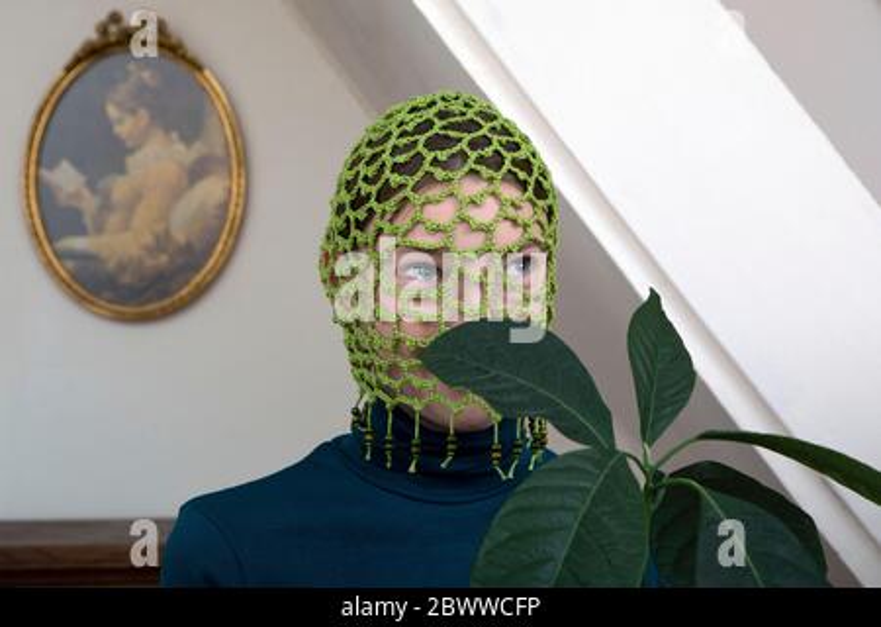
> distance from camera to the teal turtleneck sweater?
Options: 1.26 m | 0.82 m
1.26 m
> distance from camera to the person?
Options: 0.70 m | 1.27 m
1.27 m
